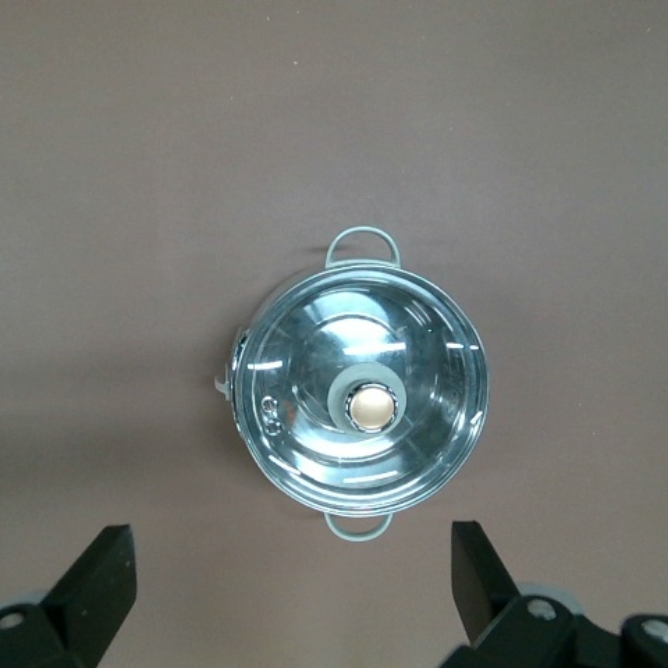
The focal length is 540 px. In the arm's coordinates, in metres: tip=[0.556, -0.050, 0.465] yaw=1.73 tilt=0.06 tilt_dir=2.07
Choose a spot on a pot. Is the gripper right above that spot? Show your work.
Pot: pixel (355, 383)
Where the gripper would land: (291, 354)
Error right in the picture ~ 0.054 m
Error up in the picture ~ -0.010 m
Picture right, in the arm's axes = (cos(yaw), sin(yaw)) = (cos(1.73), sin(1.73)) = (-0.159, 0.987)
Picture up, in the arm's axes = (-sin(yaw), cos(yaw)) = (-0.987, -0.159)
Move = error right * picture right + error up * picture up = 0.054 * (-0.159, 0.987) + (-0.010) * (-0.987, -0.159) = (0.001, 0.055) m
New position = tip + move = (0.556, -0.050) + (0.001, 0.055) = (0.557, 0.005) m
Length of the move = sqrt(0.001**2 + 0.055**2) = 0.055 m
Lined up (within 0.02 m)? 0.055 >= 0.02, so no
